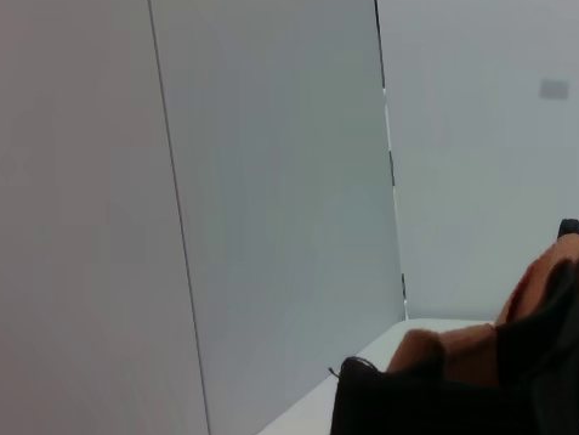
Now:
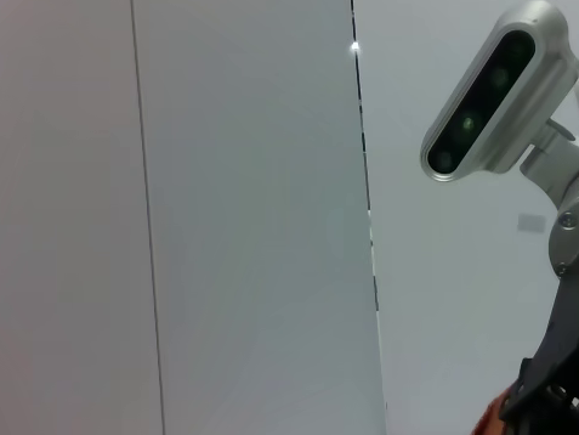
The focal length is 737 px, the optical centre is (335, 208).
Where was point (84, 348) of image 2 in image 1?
[108, 223]
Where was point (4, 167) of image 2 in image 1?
[9, 35]
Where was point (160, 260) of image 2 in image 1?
[177, 135]
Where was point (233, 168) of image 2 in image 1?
[245, 37]
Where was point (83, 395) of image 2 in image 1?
[111, 270]
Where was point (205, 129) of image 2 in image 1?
out of view
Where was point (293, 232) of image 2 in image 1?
[308, 105]
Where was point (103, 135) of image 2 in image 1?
[109, 0]
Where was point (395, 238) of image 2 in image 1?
[411, 111]
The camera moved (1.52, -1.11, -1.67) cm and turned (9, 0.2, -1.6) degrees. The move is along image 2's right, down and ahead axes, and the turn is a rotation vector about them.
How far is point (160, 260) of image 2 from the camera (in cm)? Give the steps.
In image 1: (177, 135)
Lens distortion: small
With the camera's turn undone = (177, 135) rotated by (-9, -0.2, 1.6) degrees = (175, 247)
Parallax in x = 175 - 160 = 15 px
Pixels from centre = 175 - 335 = -160 px
Depth = (focal length * move right - pixels from centre * move ahead) / parallax = (737 * 1.52 - (-160) * (-1.67)) / 15 = (1120.24 - 267.2) / 15 = 853.04 / 15 = 56.9 cm
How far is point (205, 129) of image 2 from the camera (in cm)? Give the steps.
In image 1: out of view, so can't triangulate
Estimated depth ~ 64.1 cm
